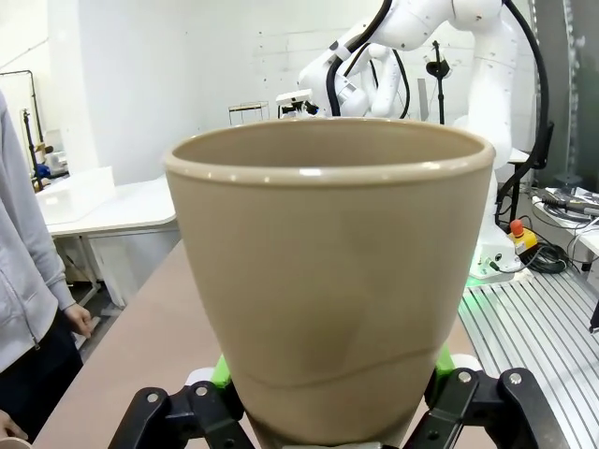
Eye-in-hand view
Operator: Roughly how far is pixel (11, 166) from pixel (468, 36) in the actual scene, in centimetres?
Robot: 369.1 centimetres
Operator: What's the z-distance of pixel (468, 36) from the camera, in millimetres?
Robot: 2741 millimetres
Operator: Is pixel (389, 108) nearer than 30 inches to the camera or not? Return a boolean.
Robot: false
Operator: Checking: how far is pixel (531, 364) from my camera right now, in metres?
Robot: 0.514 metres
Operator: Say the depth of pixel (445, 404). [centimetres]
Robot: 8.1 centimetres
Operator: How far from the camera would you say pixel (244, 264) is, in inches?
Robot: 2.4 inches
